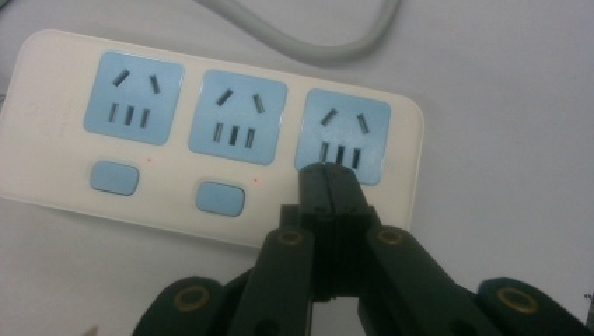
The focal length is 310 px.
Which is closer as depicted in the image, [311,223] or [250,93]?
[311,223]

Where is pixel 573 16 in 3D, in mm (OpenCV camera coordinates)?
(144, -79, 158)

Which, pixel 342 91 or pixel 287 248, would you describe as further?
pixel 342 91

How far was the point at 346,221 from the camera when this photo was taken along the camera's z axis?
0.075m

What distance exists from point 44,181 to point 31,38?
58 millimetres

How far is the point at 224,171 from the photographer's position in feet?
0.381

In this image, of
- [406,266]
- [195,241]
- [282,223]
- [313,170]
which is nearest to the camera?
[406,266]

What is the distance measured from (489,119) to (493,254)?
66mm

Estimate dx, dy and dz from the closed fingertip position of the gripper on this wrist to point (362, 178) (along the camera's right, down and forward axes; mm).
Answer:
(16, -2, 5)

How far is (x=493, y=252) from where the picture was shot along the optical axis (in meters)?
0.146

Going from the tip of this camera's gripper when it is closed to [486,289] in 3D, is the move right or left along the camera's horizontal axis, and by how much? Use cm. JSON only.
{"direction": "right", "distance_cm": 2.7}

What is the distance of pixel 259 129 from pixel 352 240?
0.198 ft

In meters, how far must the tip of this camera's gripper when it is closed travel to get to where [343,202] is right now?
0.034

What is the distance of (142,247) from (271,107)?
0.089 m

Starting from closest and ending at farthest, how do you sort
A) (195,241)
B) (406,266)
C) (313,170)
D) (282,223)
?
1. (406,266)
2. (282,223)
3. (313,170)
4. (195,241)

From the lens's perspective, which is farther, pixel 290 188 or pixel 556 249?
pixel 556 249

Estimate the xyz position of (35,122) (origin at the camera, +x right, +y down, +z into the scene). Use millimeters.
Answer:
(-101, -18, 117)

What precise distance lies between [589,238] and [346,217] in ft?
0.496

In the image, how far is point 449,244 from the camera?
5.73 inches

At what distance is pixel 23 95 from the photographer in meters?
0.118

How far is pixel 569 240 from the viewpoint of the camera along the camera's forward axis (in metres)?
0.147

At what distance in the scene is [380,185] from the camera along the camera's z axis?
0.385ft

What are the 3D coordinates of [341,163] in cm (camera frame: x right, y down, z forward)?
(1.7, -0.2, 11.8)

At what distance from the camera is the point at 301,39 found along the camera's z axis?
0.501 ft

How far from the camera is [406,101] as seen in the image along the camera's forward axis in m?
0.121

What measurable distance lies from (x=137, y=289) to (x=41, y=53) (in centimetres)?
10.7

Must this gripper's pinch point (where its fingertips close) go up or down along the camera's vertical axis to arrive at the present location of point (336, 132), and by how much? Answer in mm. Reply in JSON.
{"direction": "up", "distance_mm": 20}
